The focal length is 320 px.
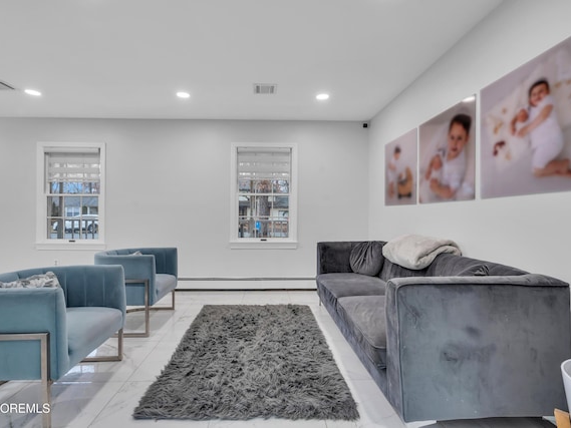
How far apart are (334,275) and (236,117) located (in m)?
2.78

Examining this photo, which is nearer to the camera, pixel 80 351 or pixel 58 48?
pixel 80 351

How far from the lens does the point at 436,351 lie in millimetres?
1628

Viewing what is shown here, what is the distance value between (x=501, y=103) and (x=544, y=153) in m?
0.54

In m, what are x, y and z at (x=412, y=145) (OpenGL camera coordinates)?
(1.39, 0.75, -3.56)

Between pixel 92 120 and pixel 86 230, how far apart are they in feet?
5.57

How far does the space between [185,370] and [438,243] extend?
7.45 feet

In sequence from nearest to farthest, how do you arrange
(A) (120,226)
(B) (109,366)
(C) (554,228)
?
(C) (554,228), (B) (109,366), (A) (120,226)

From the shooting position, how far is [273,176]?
507 cm

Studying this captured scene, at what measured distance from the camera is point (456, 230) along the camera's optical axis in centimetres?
277

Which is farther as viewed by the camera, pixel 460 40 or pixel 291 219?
pixel 291 219

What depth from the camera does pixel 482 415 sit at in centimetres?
164

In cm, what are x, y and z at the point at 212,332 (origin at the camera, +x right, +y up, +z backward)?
(-72, -116, -308)

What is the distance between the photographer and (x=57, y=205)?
4854 mm

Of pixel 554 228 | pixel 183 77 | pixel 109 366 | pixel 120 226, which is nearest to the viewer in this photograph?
pixel 554 228

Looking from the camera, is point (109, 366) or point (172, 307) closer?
point (109, 366)

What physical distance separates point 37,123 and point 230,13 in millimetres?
4120

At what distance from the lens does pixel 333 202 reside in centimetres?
505

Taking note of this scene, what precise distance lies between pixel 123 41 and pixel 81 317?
2263 mm

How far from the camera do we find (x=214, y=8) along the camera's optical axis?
228cm

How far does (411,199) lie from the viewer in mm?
3584

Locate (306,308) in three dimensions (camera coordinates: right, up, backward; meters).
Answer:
(0.25, -1.16, -3.92)

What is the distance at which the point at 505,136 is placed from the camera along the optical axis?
2201 millimetres
